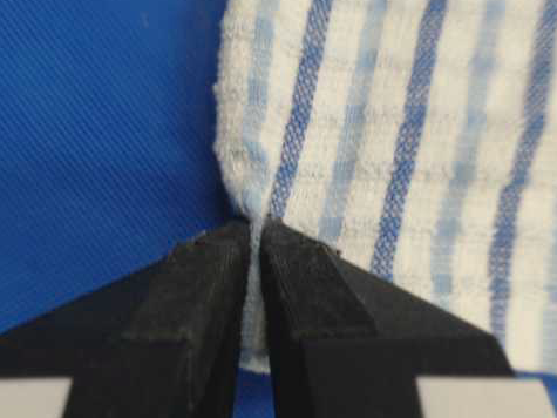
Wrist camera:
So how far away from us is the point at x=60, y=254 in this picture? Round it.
16cm
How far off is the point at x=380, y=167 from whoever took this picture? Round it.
16cm
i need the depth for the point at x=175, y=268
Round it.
11cm
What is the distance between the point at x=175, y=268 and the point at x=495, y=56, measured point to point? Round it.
9cm
